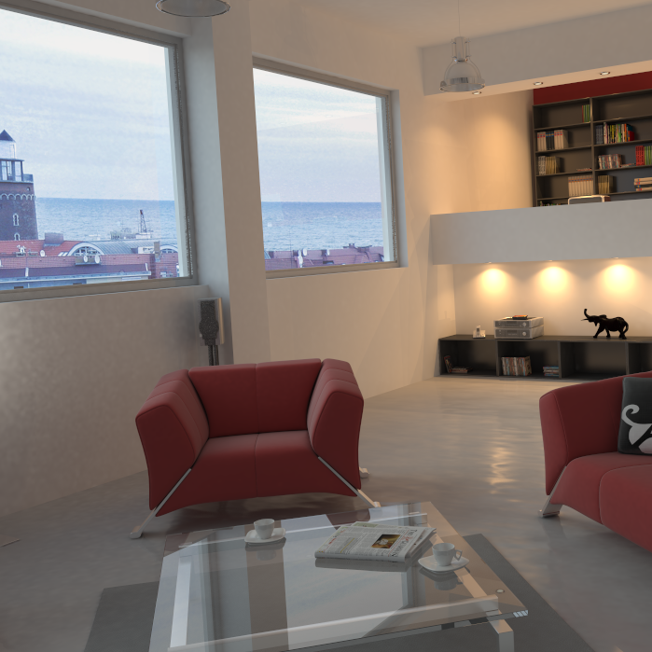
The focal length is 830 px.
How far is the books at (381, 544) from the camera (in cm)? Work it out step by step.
Edge pixels: (315, 556), (434, 529)
Physical size ≈ 45.5 cm
Apparent size = √((434 − 315)² + (556 − 529)²) = 122 px
Depth = focal length × physical size / apparent size = 830 × 45.5 / 122 = 309.5 cm
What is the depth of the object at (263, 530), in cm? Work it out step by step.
Edge pixels: (244, 537), (285, 532)
Physical size ≈ 16.1 cm
Apparent size = √((285 − 244)² + (537 − 532)²) = 41 px
Depth = focal length × physical size / apparent size = 830 × 16.1 / 41 = 325.9 cm
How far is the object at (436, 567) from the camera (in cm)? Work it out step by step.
Edge pixels: (418, 560), (469, 560)
Physical size ≈ 17.8 cm
Apparent size = 469 − 418 = 51 px
Depth = focal length × physical size / apparent size = 830 × 17.8 / 51 = 289.7 cm
